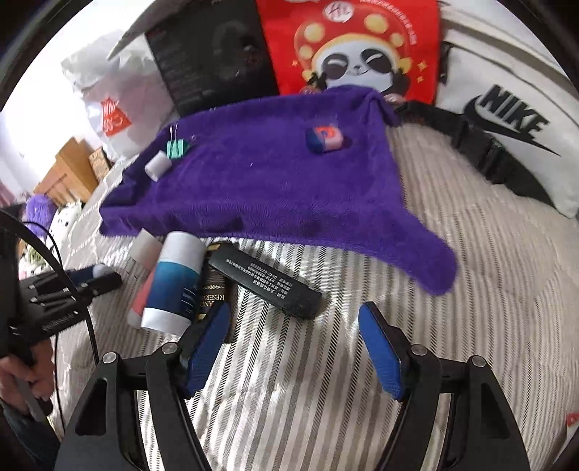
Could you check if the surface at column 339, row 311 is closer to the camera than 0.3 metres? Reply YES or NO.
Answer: YES
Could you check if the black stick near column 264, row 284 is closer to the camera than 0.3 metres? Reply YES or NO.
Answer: YES
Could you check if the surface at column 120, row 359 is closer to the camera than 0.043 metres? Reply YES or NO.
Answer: NO
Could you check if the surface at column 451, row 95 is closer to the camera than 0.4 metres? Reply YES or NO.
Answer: YES
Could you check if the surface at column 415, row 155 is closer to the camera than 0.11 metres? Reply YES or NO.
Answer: NO
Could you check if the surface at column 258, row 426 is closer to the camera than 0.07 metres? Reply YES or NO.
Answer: NO
